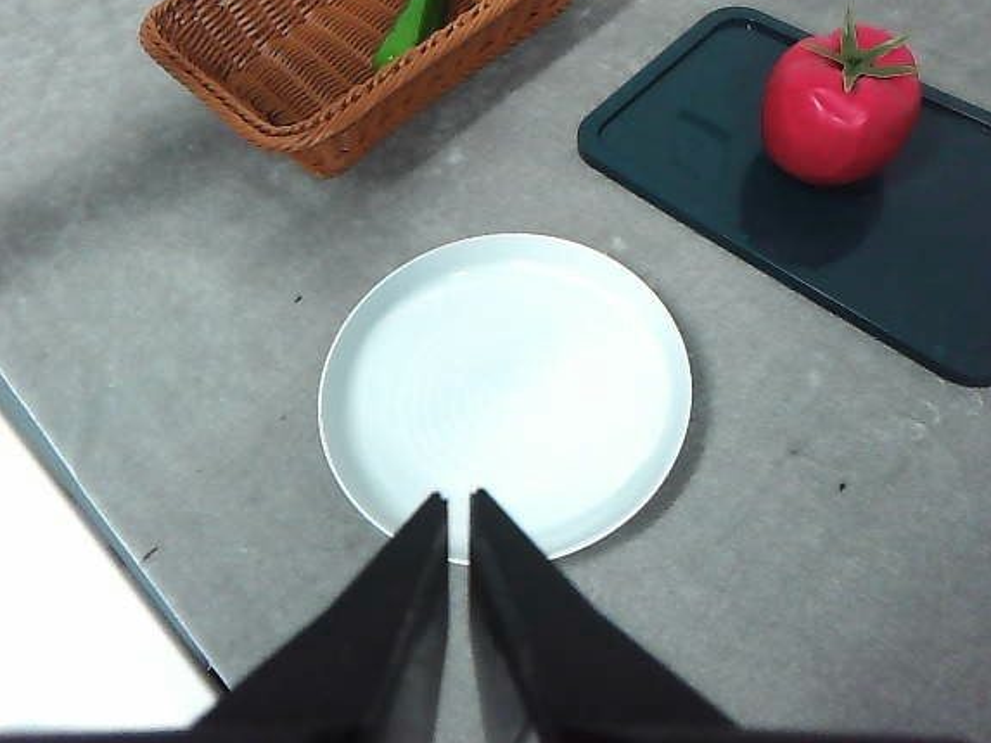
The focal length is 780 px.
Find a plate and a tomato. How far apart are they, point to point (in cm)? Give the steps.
Plate: at (505, 389), depth ≈ 40.3 cm
Tomato: at (839, 106), depth ≈ 38.6 cm
Offset across the image ≈ 21.6 cm
Depth offset = 40.3 - 38.6 = 1.7 cm
Distance = sqrt(offset across the image^2 + depth offset^2) = sqrt(21.6^2 + 1.7^2) = 21.7 cm
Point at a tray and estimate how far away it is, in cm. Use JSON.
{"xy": [908, 263], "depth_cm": 40.1}
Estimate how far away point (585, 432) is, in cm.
38.2
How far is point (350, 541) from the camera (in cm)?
37.7
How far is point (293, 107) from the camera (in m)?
0.540
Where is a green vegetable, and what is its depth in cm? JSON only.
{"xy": [410, 14], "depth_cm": 51.3}
